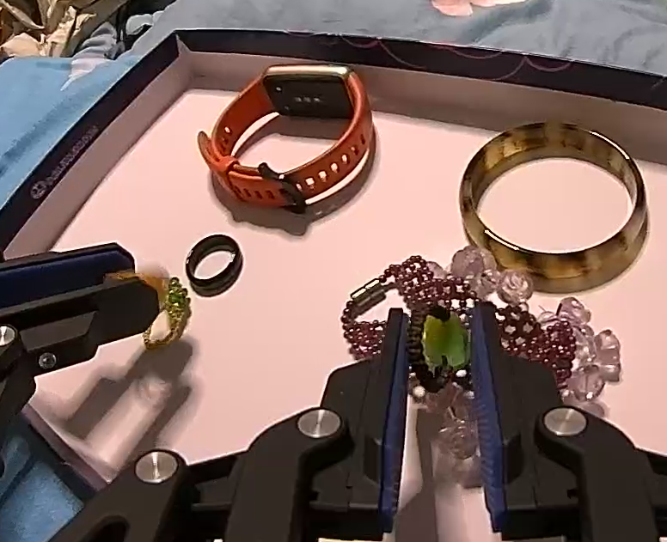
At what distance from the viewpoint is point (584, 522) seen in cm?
6.1

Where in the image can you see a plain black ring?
[215, 264]

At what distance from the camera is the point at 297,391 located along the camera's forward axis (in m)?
0.156

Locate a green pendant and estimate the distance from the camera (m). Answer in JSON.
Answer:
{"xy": [444, 344], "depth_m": 0.124}

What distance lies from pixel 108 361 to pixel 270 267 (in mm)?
72

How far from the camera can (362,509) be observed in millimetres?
73

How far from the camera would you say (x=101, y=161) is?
247 millimetres

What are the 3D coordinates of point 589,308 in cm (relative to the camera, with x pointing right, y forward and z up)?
(7.3, 14.1, -1.3)

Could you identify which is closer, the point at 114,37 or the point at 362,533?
the point at 362,533

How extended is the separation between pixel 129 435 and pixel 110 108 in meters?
0.161

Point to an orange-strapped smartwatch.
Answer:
(296, 150)

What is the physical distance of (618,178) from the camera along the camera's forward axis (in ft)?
0.525

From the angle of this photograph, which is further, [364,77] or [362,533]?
[364,77]

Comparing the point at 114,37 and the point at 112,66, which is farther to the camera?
the point at 114,37

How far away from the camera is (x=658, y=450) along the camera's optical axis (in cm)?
11.3

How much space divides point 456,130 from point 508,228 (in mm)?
52

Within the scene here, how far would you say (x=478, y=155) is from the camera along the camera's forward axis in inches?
6.85

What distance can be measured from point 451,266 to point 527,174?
57 millimetres

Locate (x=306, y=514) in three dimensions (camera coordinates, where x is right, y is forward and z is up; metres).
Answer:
(-0.005, 0.072, -0.036)

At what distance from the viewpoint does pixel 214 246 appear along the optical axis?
196 millimetres

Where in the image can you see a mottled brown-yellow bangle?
(554, 197)
